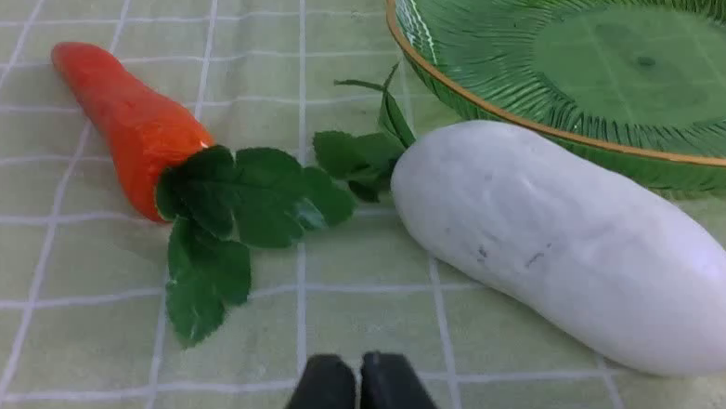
Q1. Distance of pixel (88, 396) relative to pixel (689, 404), in centimetres?
A1. 18.4

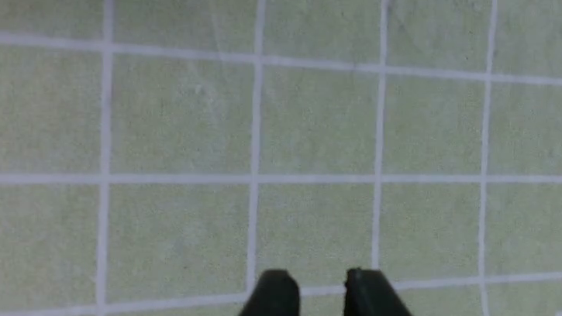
Q2. Distance of pixel (436, 24) relative to pixel (63, 185), in centimetres?
A2. 14.3

